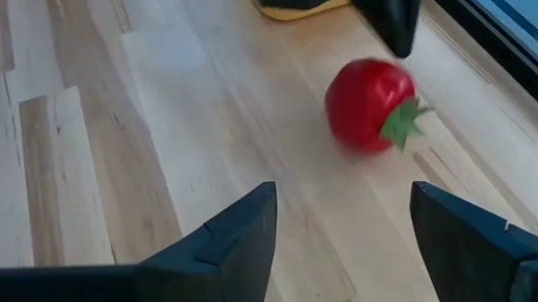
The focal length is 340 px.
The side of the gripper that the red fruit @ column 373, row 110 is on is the right.
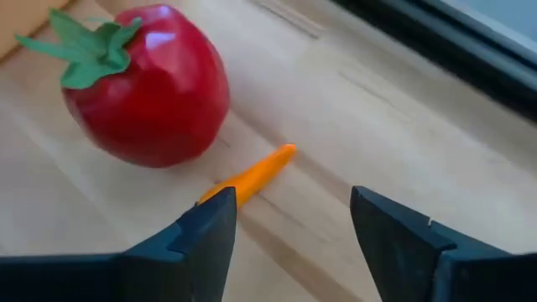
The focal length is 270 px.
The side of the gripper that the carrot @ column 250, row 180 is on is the left.
